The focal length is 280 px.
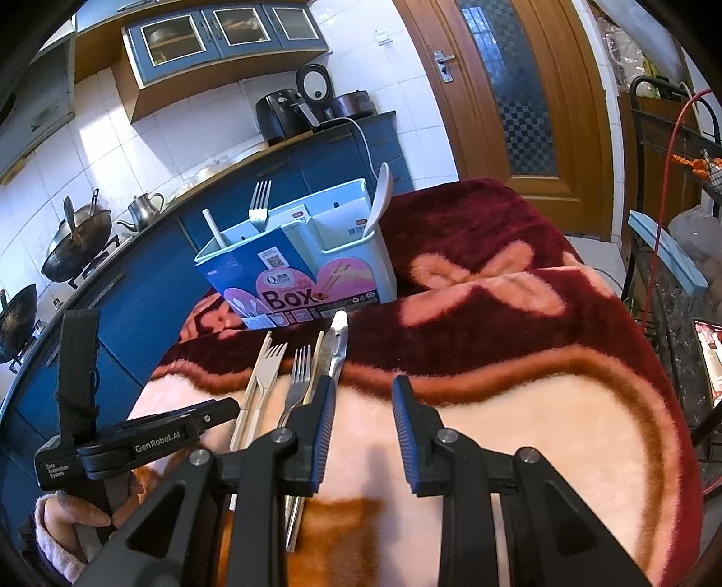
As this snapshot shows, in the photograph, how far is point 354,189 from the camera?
246mm

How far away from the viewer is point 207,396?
0.808 ft

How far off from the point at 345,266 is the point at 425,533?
0.208m

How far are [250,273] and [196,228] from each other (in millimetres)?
584

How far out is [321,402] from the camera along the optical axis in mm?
99

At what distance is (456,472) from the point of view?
6.2cm

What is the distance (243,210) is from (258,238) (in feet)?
2.173

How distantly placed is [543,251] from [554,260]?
15 millimetres

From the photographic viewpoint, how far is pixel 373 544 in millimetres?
108

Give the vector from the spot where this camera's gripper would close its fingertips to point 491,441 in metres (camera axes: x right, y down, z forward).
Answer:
(0.072, 0.035, 0.002)

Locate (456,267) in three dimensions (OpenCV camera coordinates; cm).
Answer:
(10.3, -5.0, 28.6)

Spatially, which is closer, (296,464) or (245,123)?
(296,464)

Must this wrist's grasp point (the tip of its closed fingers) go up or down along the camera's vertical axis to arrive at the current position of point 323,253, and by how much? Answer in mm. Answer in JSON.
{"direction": "up", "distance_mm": 87}

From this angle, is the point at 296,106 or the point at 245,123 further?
the point at 245,123

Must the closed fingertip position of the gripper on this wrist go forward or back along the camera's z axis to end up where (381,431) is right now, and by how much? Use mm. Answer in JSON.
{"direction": "forward", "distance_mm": 35}

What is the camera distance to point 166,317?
623 millimetres

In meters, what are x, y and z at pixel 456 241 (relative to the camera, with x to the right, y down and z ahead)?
(0.110, -0.083, 0.301)

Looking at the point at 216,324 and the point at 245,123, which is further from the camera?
the point at 245,123

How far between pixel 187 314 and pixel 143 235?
10.27 inches

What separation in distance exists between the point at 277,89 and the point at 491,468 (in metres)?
1.827

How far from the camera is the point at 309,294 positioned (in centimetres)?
25.8

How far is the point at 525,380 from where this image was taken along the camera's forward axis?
150 mm

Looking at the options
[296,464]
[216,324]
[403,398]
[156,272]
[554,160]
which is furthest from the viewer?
[554,160]

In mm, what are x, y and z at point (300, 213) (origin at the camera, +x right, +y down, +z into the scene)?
(-64, -103, 269)

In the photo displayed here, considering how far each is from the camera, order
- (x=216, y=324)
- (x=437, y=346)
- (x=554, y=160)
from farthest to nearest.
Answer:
(x=554, y=160), (x=216, y=324), (x=437, y=346)

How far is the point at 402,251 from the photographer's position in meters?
0.327

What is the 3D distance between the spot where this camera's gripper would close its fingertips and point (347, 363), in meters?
0.091
